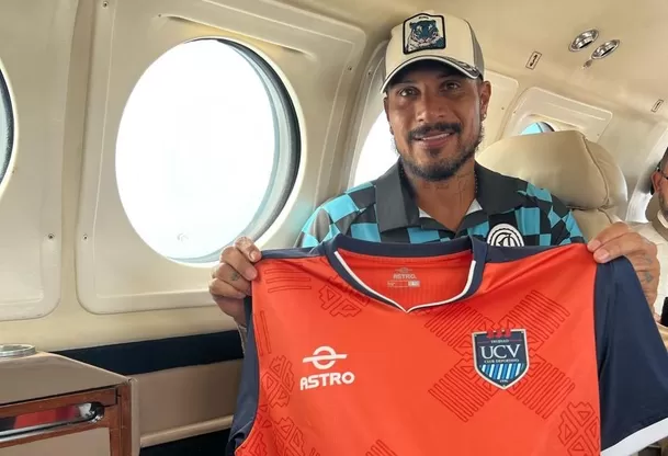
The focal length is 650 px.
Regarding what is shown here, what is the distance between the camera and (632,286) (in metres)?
1.44

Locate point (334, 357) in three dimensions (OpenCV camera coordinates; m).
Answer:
(0.00, 0.29, 1.42)

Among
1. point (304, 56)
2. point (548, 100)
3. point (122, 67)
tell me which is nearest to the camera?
point (122, 67)

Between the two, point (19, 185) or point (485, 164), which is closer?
point (19, 185)

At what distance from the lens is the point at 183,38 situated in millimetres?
1832

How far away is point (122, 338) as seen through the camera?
5.79 feet

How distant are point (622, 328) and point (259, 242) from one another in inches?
50.5

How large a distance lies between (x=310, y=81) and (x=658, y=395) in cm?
143

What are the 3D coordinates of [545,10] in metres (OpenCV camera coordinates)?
(0.82, -0.84, 2.50)

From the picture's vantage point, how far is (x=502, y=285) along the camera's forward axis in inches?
57.7

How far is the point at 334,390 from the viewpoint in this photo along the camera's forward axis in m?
1.40

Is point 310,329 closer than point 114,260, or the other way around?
point 310,329

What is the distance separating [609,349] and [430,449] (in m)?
0.46

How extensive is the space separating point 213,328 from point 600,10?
1.98 meters

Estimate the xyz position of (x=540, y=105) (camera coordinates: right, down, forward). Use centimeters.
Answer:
(106, -63, 330)

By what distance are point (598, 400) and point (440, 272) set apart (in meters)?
0.44

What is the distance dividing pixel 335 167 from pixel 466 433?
1286 millimetres

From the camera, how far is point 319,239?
6.57 ft

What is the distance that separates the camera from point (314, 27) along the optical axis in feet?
6.71

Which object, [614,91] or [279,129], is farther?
[614,91]

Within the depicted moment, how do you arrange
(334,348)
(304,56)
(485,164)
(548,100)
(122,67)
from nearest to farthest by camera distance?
(334,348)
(122,67)
(304,56)
(485,164)
(548,100)

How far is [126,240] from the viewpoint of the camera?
72.5 inches

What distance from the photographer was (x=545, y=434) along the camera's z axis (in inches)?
54.4
